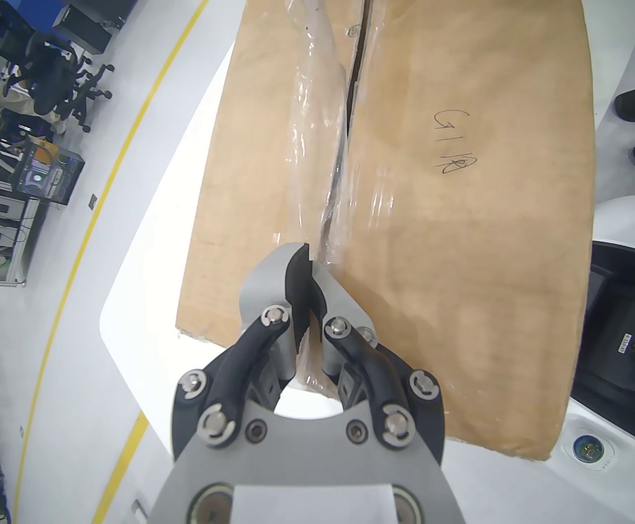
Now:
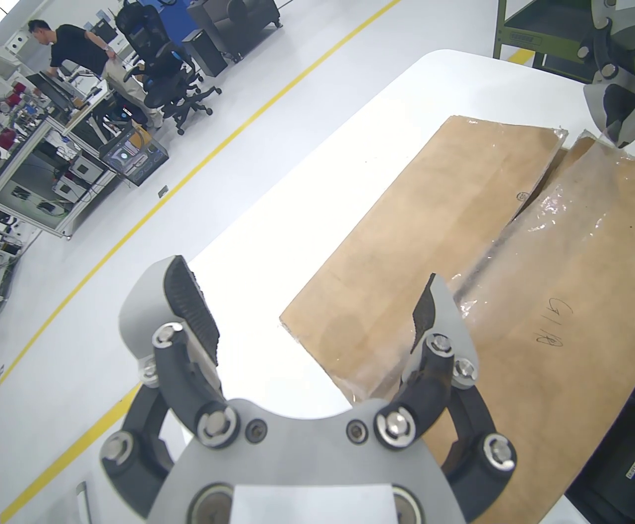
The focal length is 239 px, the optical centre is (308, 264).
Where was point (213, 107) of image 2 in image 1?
[110, 89]
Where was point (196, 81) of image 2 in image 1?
[84, 66]
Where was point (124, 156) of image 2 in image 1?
[37, 178]
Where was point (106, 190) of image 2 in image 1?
[37, 221]
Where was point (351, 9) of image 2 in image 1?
out of view
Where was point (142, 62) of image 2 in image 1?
[16, 68]
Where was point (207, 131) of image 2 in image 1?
[114, 117]
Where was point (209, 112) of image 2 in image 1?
[108, 95]
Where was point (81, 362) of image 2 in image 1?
[87, 399]
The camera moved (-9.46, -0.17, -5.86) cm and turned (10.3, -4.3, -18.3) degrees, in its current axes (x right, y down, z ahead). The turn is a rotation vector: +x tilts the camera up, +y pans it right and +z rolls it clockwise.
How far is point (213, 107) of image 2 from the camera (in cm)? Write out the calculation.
Match in image 1: (110, 89)
Lens distortion: too large to triangulate
Depth by eye: about 257.4 cm
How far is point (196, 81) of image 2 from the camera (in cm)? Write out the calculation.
Match in image 1: (84, 66)
Lens distortion: too large to triangulate
Depth by eye: about 314.8 cm
